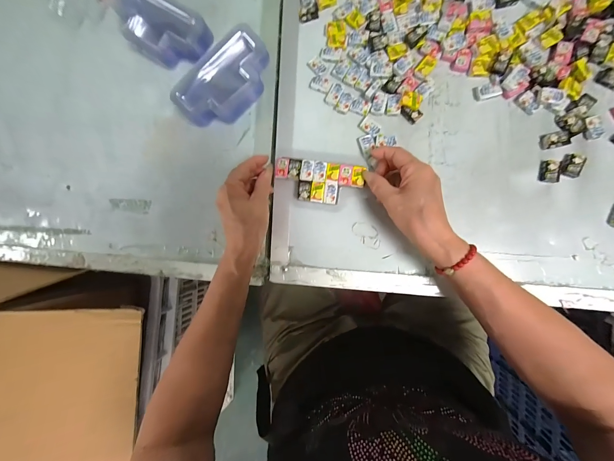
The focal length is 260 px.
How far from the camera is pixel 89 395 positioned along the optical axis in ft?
1.512

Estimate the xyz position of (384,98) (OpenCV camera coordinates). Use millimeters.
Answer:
(101, -172, 342)

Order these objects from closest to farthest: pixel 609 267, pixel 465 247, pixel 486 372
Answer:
pixel 465 247 → pixel 609 267 → pixel 486 372

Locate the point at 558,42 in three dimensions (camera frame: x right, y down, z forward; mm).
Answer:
(305, -227, 319)

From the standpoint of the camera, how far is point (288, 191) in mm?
364

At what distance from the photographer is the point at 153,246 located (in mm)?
393

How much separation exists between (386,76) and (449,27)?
0.098 meters

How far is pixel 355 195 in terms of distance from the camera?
0.350m

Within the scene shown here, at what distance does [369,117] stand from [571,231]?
0.287 meters

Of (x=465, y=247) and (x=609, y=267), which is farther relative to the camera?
(x=609, y=267)

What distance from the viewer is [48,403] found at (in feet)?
1.302

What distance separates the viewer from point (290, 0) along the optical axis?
371 millimetres

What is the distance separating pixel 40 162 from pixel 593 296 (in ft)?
2.680

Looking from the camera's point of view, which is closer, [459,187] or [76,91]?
[459,187]

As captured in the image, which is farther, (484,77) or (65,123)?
(65,123)

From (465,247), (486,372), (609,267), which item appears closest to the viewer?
(465,247)

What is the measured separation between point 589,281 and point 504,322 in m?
0.167

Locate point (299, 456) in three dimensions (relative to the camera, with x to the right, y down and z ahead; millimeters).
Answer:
(-10, 306, 356)

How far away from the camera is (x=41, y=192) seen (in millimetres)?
430

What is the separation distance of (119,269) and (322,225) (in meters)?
0.318

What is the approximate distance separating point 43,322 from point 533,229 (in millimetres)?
682

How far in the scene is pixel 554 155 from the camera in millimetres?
319

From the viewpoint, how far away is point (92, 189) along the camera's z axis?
42.3 cm
